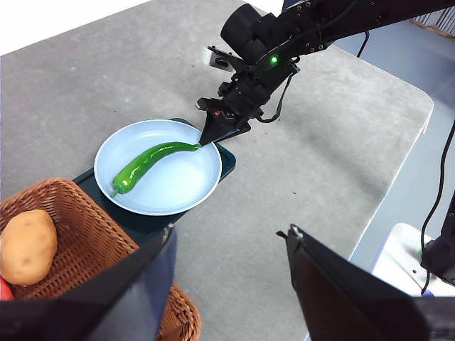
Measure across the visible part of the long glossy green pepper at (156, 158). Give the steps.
True size ≈ 14.0 cm
Edges: (112, 185), (183, 142)
Size in the image = √((183 - 112)² + (185 - 142)²) = 83 px
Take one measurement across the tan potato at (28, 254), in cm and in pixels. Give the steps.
True size ≈ 8.5 cm
Edges: (28, 211), (28, 284)
Size in the image = 284 - 211 = 73 px
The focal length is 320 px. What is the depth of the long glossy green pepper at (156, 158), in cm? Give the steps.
Depth = focal length · true size / size in the image = 320 · 14.0 / 83 = 54.0 cm
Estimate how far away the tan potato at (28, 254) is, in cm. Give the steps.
Depth = focal length · true size / size in the image = 320 · 8.5 / 73 = 37.3 cm
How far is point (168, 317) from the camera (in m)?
0.376
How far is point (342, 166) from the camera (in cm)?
62.5
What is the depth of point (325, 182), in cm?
59.1
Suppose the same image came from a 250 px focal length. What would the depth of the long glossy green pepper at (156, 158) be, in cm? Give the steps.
Depth = focal length · true size / size in the image = 250 · 14.0 / 83 = 42.2 cm
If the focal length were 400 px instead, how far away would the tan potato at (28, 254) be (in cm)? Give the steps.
Depth = focal length · true size / size in the image = 400 · 8.5 / 73 = 46.6 cm
